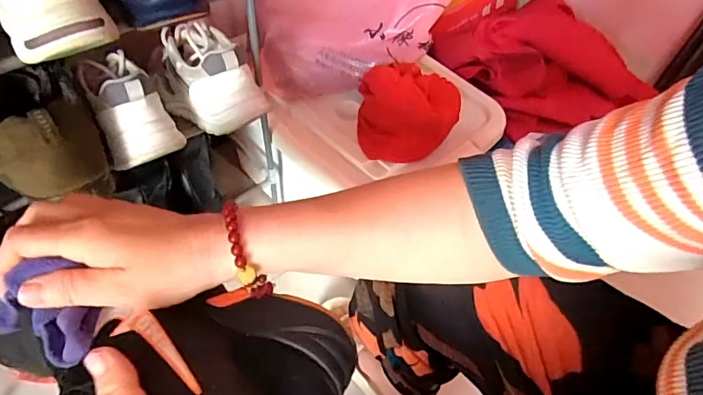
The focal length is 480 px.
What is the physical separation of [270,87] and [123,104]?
281 millimetres

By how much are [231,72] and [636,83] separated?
73.6 centimetres

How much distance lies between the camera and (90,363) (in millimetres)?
248

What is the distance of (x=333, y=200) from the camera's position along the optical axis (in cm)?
34.4

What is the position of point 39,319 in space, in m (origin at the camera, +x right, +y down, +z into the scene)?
(-0.186, 0.073, 0.290)

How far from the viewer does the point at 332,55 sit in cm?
74.8

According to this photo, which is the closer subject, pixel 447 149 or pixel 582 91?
pixel 447 149

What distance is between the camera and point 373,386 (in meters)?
0.760

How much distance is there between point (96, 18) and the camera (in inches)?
16.26

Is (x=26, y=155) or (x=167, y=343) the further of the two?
(x=26, y=155)

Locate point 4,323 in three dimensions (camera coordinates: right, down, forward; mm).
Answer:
(-217, 79, 304)

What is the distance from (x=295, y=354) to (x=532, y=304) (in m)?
0.191

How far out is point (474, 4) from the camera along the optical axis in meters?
1.015

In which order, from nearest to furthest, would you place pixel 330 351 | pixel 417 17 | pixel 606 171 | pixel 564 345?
pixel 606 171 < pixel 330 351 < pixel 564 345 < pixel 417 17

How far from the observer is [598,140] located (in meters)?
0.282

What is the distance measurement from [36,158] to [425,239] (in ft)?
1.202

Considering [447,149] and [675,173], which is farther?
[447,149]

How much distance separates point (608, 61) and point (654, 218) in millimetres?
757

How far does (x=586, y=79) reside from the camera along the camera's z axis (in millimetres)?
877

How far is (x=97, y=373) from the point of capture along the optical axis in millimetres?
246

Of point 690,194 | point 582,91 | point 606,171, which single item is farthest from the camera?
point 582,91

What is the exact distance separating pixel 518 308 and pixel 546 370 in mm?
55

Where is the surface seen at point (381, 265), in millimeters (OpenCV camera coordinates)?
(21, 48, 338)
